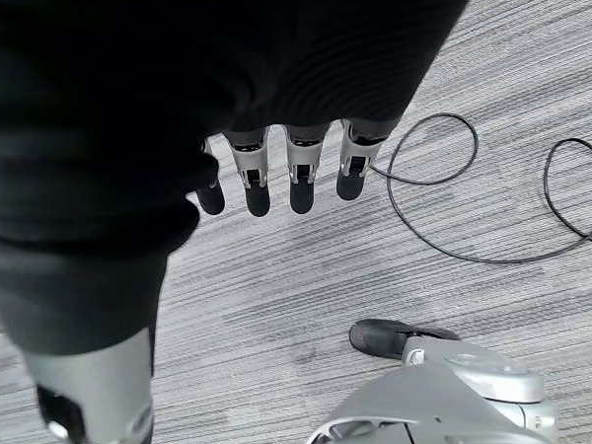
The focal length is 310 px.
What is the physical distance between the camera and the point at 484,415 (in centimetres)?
17.7

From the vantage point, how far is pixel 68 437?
5.7 cm

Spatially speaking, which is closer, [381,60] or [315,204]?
[381,60]

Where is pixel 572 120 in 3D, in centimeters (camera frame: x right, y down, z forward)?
(46.2, -16.8, 56.0)

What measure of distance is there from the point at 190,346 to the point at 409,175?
60.4cm

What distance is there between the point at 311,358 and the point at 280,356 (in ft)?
0.216

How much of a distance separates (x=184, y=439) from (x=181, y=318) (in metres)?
0.273

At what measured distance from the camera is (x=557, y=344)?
49.5 cm

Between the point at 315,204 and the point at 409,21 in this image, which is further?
the point at 315,204

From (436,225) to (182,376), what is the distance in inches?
25.22

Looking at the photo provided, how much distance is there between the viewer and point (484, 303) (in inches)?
20.99

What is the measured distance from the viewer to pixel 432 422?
0.543 feet

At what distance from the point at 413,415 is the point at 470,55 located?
0.670 meters

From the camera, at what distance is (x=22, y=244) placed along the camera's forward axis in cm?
4.4

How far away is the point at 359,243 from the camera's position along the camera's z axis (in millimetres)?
613

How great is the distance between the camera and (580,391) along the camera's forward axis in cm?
47.3

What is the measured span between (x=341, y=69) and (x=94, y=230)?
0.198 feet

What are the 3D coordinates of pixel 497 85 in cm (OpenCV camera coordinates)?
(36.2, -24.5, 60.3)

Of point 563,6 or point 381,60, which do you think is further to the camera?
point 563,6

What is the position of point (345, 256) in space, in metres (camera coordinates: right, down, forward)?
(0.098, 0.068, 0.618)

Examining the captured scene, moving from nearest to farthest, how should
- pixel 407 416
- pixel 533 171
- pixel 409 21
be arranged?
pixel 409 21 → pixel 407 416 → pixel 533 171

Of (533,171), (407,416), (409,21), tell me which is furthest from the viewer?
(533,171)

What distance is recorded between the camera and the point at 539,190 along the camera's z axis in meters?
0.550
